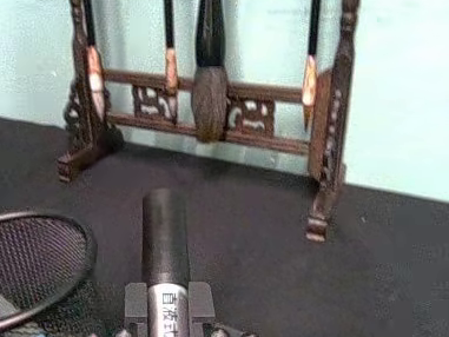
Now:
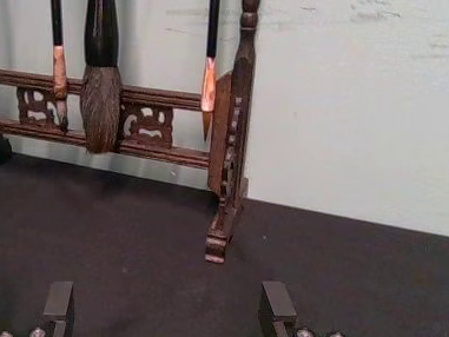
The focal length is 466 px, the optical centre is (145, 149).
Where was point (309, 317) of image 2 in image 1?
[406, 290]
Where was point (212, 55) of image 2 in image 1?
[313, 53]
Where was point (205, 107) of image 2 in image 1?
[306, 101]
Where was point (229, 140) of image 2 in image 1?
[329, 131]
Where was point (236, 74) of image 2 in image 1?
[336, 71]
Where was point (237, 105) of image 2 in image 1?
[337, 98]
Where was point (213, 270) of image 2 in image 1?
[314, 247]
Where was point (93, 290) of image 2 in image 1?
[208, 261]
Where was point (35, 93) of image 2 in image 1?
[148, 90]
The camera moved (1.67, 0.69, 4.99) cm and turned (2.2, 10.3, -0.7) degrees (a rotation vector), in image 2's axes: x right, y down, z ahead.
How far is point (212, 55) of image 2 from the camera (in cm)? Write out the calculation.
Same point in image 1: (313, 53)
Lens distortion: small
Corrected for the turn = (313, 53) rotated by (-2.2, -10.3, 0.7) degrees = (223, 77)
Shift in y = 77 - 55 = 22 px
Pixels from centre = 77 - 149 = -72 px
Depth = (focal length × move down - pixels from centre × move ahead) / shift = (466 × 0.69 - (-72) × 4.99) / 22 = (321.54 - (-359.28)) / 22 = 680.82 / 22 = 30.9 cm
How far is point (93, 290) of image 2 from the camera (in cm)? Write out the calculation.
Same point in image 1: (208, 261)
Lens distortion: small
Corrected for the turn = (208, 261) rotated by (-2.2, -10.3, 0.7) degrees = (123, 279)
Shift in x = 123 - 93 = 30 px
Pixels from centre = 123 - 145 = -22 px
Depth = (focal length × move right - pixels from centre × move ahead) / shift = (466 × 1.67 - (-22) × 4.99) / 30 = (778.22 - (-109.78)) / 30 = 888 / 30 = 29.6 cm
